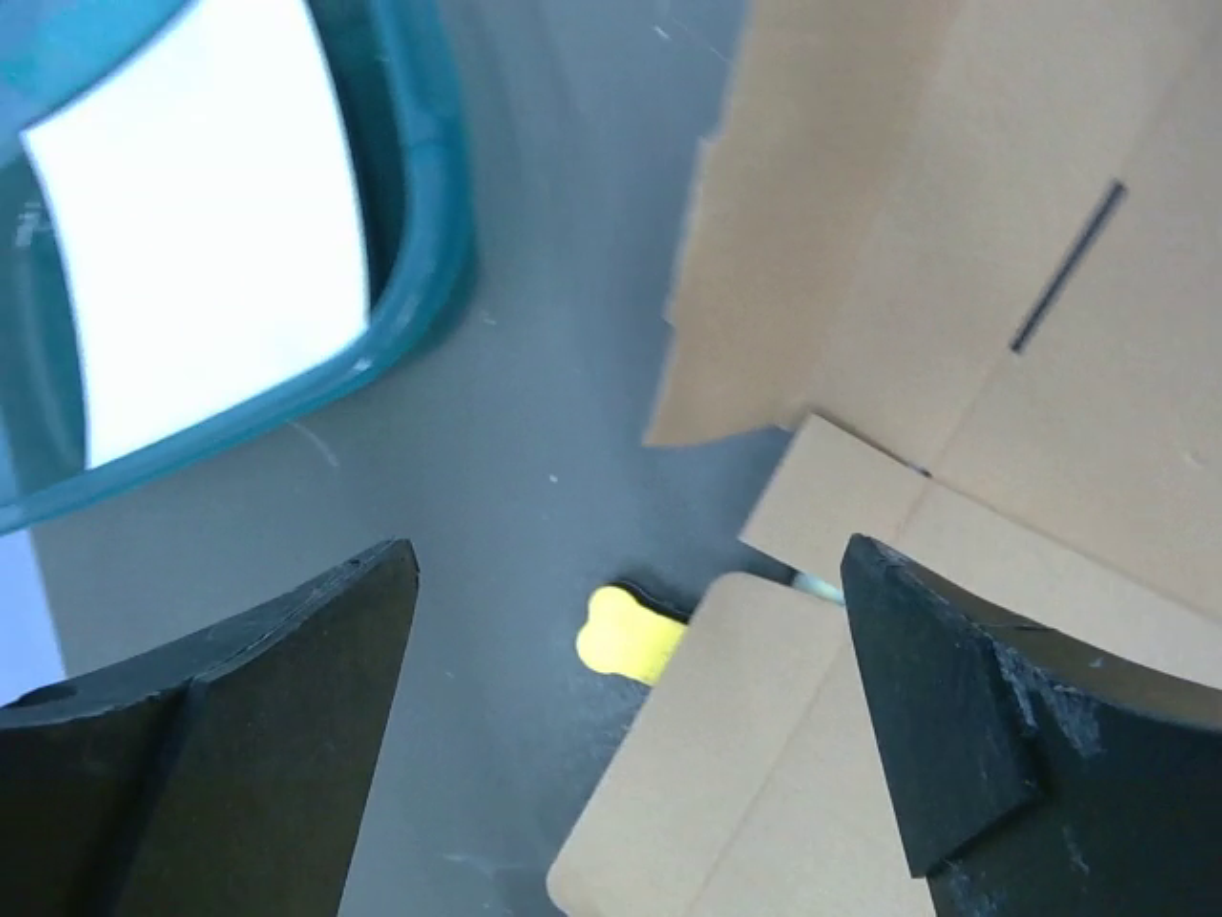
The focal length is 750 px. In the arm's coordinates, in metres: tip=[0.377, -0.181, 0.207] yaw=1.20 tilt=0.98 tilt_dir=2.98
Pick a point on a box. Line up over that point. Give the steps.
Box: pixel (951, 272)
Spot straight below the gripper: (747, 537)
Offset right in the image ≈ 0.080 m
Offset up in the image ≈ 0.104 m
Image right, in the arm's axes = (cos(yaw), sin(yaw)) = (cos(1.20), sin(1.20)) = (0.362, 0.932)
Image up, in the arm's axes = (-sin(yaw), cos(yaw)) = (-0.932, 0.362)
Move = offset right × image right + offset up × image up = 0.080 × (0.362, 0.932) + 0.104 × (-0.932, 0.362) = (-0.068, 0.112) m
New position = tip + move = (0.377, -0.181) + (-0.068, 0.112) = (0.309, -0.069) m
Length of the move = √((-0.068)² + 0.112²) = 0.131 m
Lined up to begin with (within 0.02 m)? 0.131 ≥ 0.02, so no
